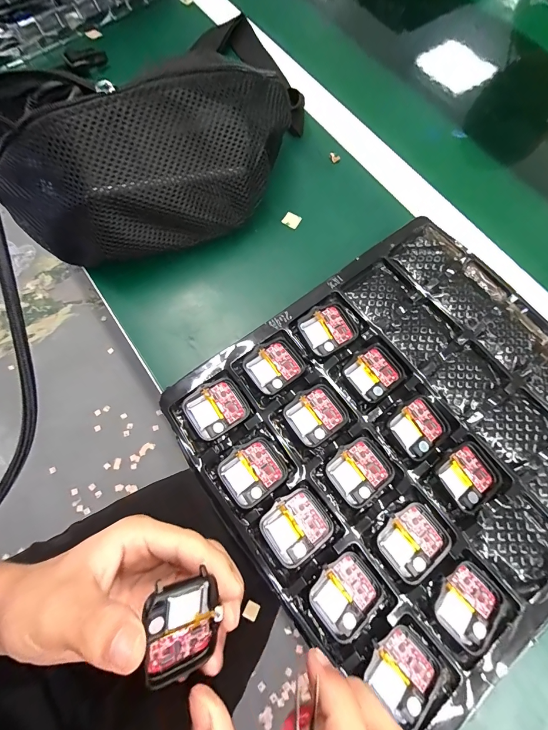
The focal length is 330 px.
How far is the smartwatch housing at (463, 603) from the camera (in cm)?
20.6
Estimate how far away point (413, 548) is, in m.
0.214
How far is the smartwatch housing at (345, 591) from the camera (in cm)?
20.9
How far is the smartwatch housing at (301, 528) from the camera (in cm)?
21.8
